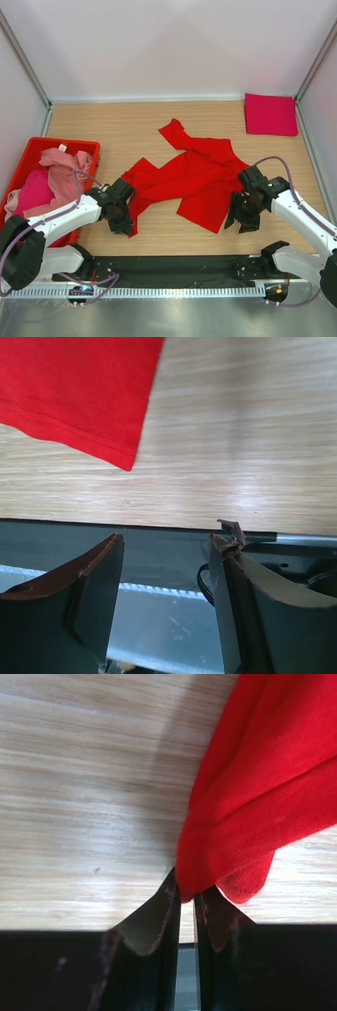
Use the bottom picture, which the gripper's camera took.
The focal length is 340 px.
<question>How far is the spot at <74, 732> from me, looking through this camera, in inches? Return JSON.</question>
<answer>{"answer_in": 4.0}</answer>
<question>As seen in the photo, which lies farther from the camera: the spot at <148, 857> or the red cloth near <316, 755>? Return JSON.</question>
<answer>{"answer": "spot at <148, 857>"}</answer>
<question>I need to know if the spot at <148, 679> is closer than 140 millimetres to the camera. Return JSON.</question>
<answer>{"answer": true}</answer>
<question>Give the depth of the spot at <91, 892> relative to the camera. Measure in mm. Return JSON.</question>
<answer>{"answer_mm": 159}</answer>
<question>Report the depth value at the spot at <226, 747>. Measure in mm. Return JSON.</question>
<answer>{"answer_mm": 105}</answer>
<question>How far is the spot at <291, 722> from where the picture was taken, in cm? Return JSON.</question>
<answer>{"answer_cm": 9.5}</answer>
